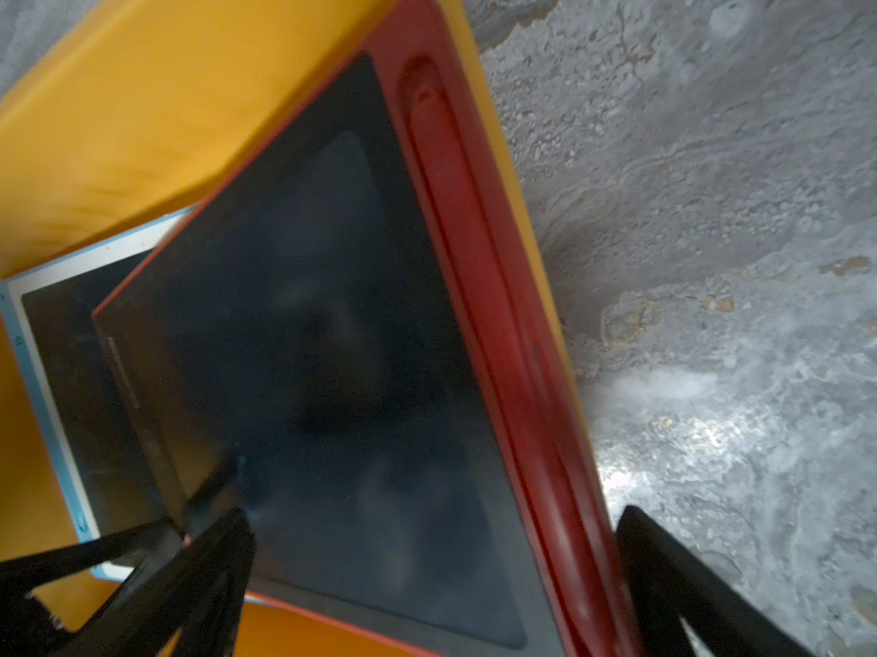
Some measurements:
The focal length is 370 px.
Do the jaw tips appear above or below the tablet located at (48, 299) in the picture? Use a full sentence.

In the picture, the jaw tips are below the tablet located at (48, 299).

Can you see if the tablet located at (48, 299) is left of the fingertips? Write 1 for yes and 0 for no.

1

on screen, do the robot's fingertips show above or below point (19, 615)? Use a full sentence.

The robot's fingertips appear above point (19, 615) in the 2D image.

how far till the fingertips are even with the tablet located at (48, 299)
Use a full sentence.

The fingertips would draw level with the tablet located at (48, 299) after a forward move of 124mm.

